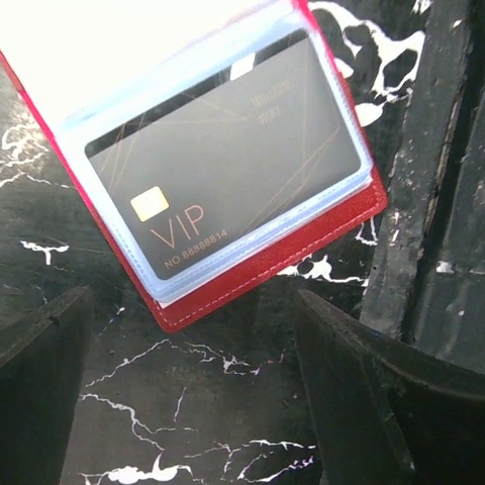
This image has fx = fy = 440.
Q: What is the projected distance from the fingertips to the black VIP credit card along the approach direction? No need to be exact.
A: Approximately 42 millimetres
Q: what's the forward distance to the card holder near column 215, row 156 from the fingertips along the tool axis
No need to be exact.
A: Approximately 39 millimetres
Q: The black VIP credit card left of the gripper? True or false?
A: False
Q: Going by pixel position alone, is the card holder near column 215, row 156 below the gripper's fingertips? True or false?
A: False
